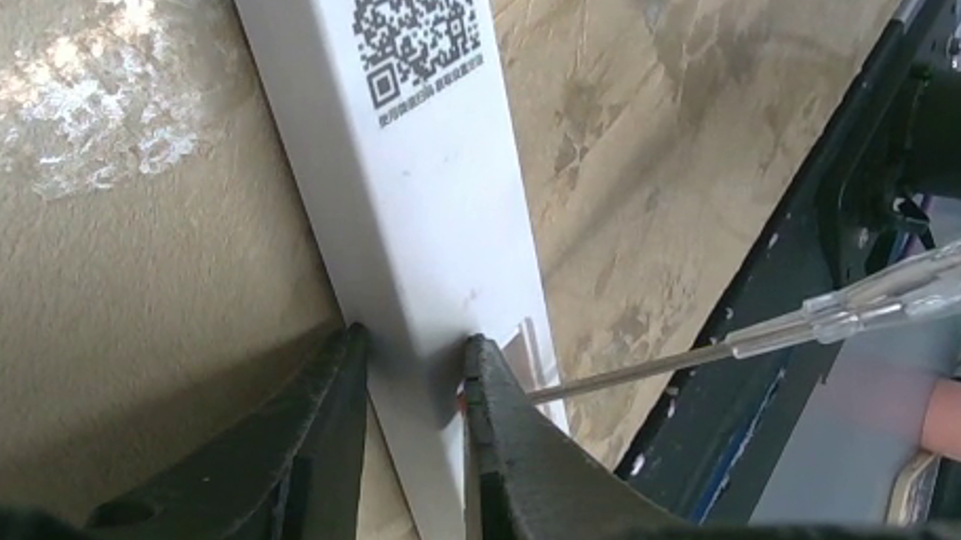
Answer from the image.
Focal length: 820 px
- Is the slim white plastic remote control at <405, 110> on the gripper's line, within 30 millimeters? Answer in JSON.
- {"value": false}
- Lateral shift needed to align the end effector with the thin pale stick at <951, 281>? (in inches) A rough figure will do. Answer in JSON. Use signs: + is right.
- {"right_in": 4}
